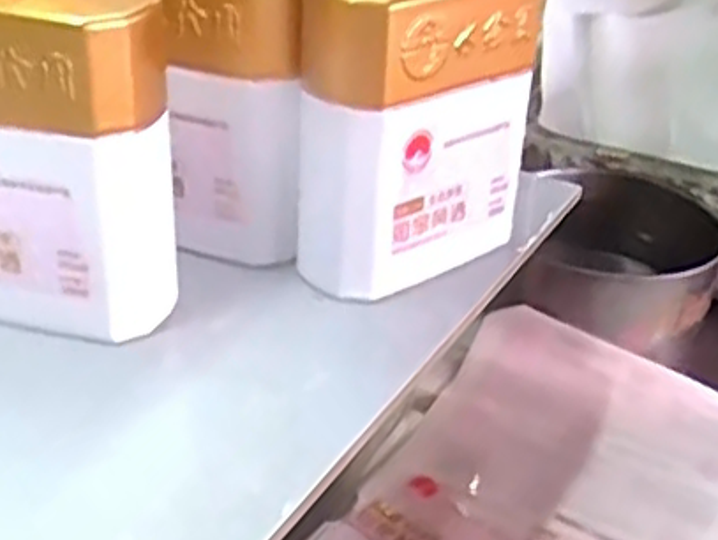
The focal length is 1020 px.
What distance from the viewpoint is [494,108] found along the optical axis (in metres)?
0.45

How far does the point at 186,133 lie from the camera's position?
454 mm

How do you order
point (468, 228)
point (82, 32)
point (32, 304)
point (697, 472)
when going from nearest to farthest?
point (82, 32) → point (32, 304) → point (468, 228) → point (697, 472)

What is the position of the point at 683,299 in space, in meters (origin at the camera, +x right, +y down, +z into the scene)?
(0.182, 0.016, 0.573)

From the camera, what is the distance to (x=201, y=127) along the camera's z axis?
0.45 meters

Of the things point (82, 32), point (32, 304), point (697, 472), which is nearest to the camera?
point (82, 32)

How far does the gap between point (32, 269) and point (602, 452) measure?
0.31 meters

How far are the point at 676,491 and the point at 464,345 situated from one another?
0.16 metres

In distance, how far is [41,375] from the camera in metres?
0.47

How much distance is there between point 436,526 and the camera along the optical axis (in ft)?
1.62

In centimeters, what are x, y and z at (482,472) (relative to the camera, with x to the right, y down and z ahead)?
(6.5, 10.6, 54.0)

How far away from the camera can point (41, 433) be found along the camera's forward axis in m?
0.48

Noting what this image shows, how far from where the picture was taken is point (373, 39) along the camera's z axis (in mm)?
392

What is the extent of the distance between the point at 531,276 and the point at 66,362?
25.8cm

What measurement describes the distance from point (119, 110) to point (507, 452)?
292mm

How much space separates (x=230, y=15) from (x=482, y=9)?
10.4cm

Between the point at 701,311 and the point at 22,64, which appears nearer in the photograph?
the point at 22,64

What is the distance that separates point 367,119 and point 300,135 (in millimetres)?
43

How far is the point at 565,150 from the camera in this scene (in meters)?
0.69

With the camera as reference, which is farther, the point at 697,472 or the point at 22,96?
the point at 697,472

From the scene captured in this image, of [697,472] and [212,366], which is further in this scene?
[697,472]

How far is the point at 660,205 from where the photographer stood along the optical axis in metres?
0.65

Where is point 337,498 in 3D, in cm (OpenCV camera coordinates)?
(-1.0, 11.1, 50.3)
